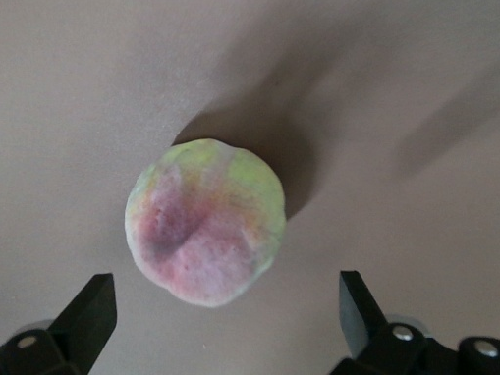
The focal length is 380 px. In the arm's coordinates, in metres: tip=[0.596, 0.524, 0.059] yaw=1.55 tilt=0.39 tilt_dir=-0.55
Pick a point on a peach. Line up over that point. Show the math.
Peach: pixel (205, 224)
Spot straight below the gripper: (227, 279)
Gap right in the picture: about -0.009 m
Gap up in the picture: about 0.025 m
Picture right, in the arm's axes = (cos(yaw), sin(yaw)) = (cos(1.55), sin(1.55)) = (0.021, 1.000)
Picture up, in the arm's axes = (-sin(yaw), cos(yaw)) = (-1.000, 0.021)
Move = gap right * picture right + gap up * picture up = -0.009 * (0.021, 1.000) + 0.025 * (-1.000, 0.021) = (-0.025, -0.008) m
Target = tip + move = (0.596, 0.524) + (-0.025, -0.008) = (0.571, 0.516) m
Distance to move = sqrt((-0.025)^2 + (-0.008)^2) = 0.026 m
Lined up before the move (within 0.02 m)? 0.026 >= 0.02, so no
